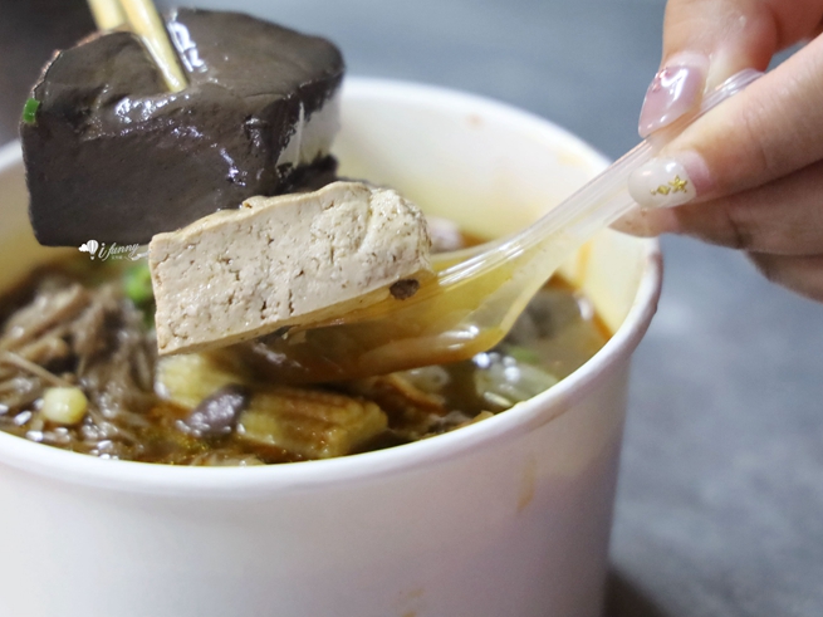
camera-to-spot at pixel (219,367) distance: 26.0 cm.
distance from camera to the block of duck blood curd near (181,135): 22.7 cm.
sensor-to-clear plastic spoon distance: 24.4 cm.
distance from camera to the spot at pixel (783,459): 32.0 cm.
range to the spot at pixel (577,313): 28.4 cm.
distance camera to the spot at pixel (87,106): 22.9 cm.
